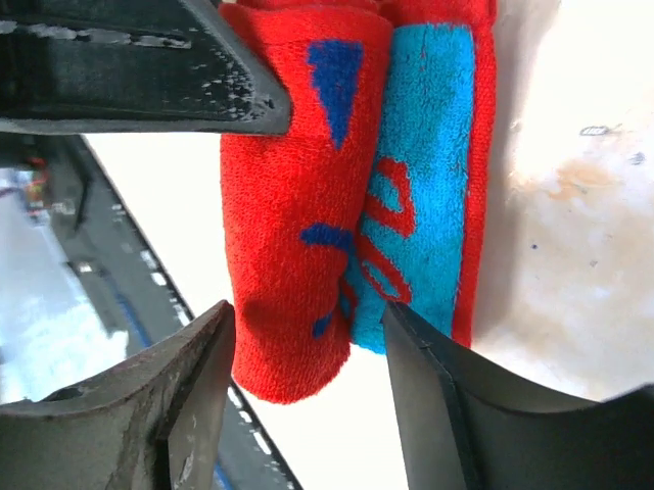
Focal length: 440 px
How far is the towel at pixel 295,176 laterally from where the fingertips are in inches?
left 0.2

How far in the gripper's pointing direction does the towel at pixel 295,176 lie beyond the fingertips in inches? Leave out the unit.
0.8

